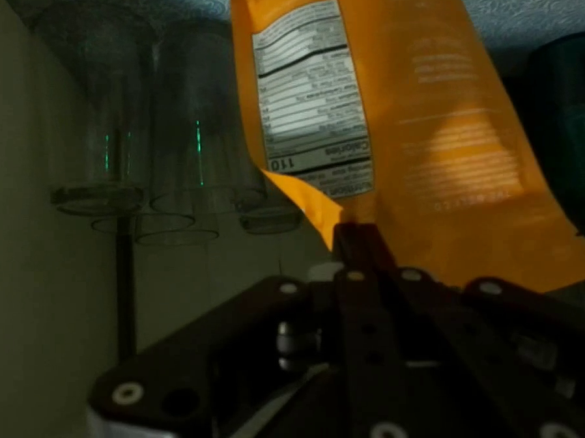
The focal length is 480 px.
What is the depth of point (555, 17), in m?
0.420
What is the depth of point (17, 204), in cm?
27.6
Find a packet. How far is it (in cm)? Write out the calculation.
Location: (385, 139)
Opposite edges: (284, 191), (496, 75)
Span in the image = √((496 - 284)² + (191 - 75)²) = 242 px
True span ≈ 9.8 cm
Distance from the camera = focal length × true span / span in the image = 480 × 9.8 / 242 = 19.4 cm
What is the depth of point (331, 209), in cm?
17.0
